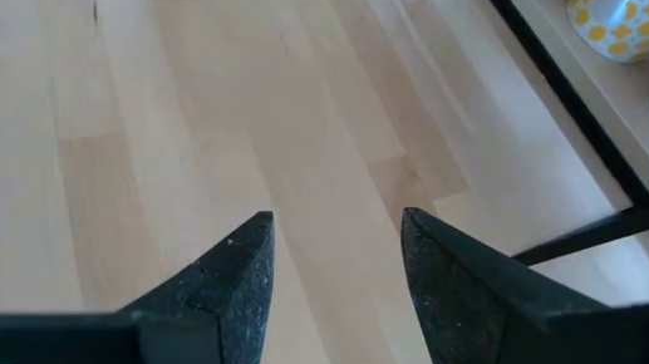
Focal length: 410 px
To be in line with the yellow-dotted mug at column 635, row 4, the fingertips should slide 19.1 cm right.
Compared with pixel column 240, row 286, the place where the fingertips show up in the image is higher.
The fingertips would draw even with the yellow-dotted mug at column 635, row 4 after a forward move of 16.5 cm.
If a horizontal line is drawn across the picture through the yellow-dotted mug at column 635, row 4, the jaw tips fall below it.
